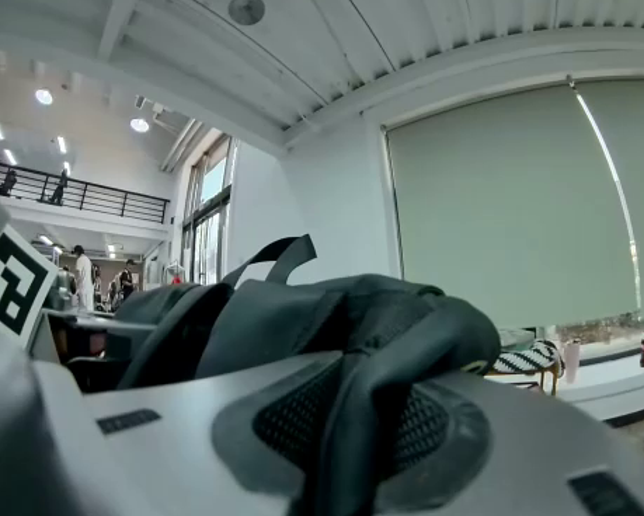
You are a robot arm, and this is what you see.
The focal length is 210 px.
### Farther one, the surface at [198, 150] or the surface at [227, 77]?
The surface at [198, 150]

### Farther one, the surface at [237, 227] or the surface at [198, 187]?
The surface at [198, 187]

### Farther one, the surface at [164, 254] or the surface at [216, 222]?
The surface at [164, 254]

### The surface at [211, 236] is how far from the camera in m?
About 4.19 m

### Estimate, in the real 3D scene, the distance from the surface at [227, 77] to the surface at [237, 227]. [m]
About 1.86 m

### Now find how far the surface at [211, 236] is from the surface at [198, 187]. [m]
About 1.96 m

